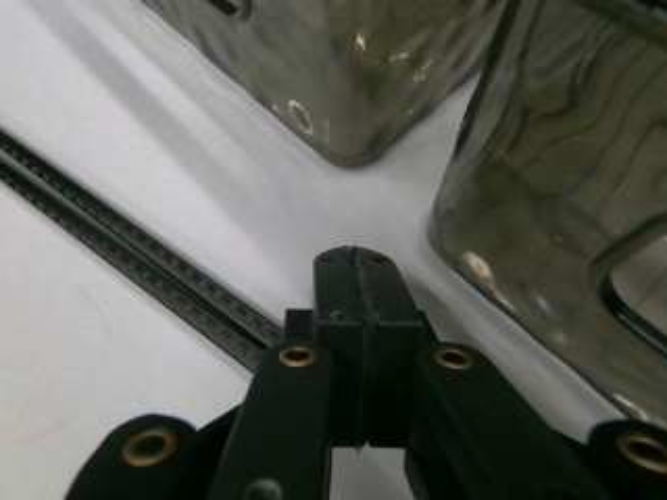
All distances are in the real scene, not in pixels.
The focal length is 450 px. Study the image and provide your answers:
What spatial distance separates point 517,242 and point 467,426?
46 millimetres

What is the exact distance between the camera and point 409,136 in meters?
0.13

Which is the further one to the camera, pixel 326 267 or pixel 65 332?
pixel 65 332

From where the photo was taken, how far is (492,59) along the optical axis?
0.07 m

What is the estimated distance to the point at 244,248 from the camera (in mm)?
116

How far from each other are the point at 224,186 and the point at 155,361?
1.95 inches

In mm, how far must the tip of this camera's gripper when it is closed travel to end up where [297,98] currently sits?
46

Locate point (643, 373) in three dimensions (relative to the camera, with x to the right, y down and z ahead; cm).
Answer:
(5.7, 2.3, 8.7)

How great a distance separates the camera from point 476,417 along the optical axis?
0.06 meters

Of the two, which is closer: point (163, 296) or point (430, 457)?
point (430, 457)

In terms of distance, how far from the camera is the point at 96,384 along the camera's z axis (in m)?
0.10

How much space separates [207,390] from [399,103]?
84 millimetres

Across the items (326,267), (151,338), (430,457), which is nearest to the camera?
(430,457)

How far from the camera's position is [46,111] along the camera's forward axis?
0.14 m

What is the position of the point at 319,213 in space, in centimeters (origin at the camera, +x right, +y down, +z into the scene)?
(-0.4, -1.0, 12.0)

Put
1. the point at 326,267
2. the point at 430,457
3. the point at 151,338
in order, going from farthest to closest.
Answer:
the point at 151,338 → the point at 326,267 → the point at 430,457

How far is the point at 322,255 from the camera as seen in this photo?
0.09m

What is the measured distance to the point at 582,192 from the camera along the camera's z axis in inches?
2.75

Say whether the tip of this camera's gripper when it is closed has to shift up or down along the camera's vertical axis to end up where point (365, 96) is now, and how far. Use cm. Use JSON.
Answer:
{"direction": "up", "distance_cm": 4.2}

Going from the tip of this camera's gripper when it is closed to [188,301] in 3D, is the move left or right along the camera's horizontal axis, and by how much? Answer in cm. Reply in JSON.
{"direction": "left", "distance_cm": 3.8}

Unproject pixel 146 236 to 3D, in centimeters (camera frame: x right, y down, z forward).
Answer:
(-5.0, -0.4, 11.8)

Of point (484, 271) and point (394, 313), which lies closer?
point (394, 313)

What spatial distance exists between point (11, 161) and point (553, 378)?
0.16 meters

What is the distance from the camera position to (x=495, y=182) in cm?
8.4

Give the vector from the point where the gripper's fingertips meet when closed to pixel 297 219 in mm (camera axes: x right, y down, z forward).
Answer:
(-11, -14, 6)

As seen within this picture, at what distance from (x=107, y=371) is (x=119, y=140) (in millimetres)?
68

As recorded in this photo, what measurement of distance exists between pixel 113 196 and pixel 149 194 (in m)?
0.01
